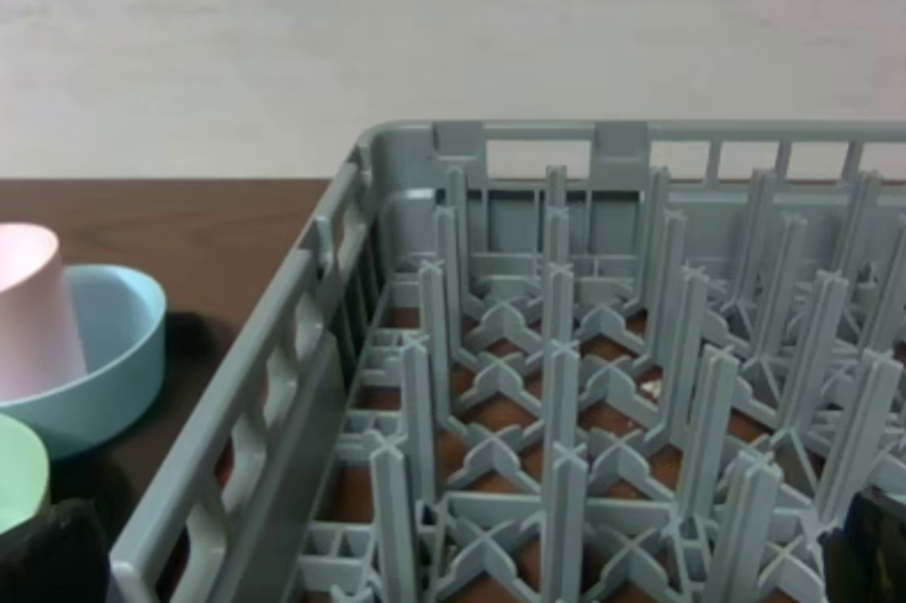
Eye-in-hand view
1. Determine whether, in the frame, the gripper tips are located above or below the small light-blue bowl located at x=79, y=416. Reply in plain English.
In the frame, the gripper tips are below the small light-blue bowl located at x=79, y=416.
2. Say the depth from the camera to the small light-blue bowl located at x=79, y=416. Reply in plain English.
The camera sees the small light-blue bowl located at x=79, y=416 at a depth of 33.4 cm.
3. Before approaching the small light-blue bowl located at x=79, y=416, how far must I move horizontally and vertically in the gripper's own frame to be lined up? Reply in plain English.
To line the gripper up with the small light-blue bowl located at x=79, y=416 in its own frame, it should move 17.2 cm to the left and 11.9 cm down.
